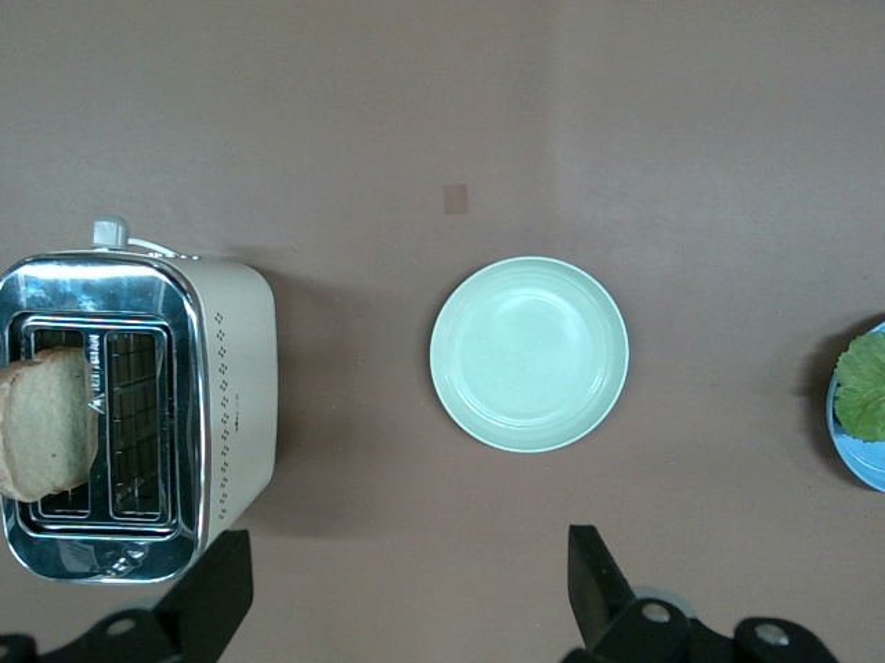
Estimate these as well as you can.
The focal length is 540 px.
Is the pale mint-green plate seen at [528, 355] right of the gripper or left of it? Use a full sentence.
To reach the pale mint-green plate seen at [528, 355], the hand has to go right.
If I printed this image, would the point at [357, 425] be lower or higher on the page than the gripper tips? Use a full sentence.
The point at [357, 425] is higher in the image.
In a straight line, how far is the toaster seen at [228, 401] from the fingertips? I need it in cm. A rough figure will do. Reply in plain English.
Straight-line range from the fingertips to the toaster seen at [228, 401]: 31 cm.
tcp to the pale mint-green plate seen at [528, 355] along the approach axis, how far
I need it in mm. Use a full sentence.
The approach depth from the fingertips to the pale mint-green plate seen at [528, 355] is about 390 mm.
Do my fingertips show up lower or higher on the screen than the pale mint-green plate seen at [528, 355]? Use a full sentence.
The fingertips are lower in the image.
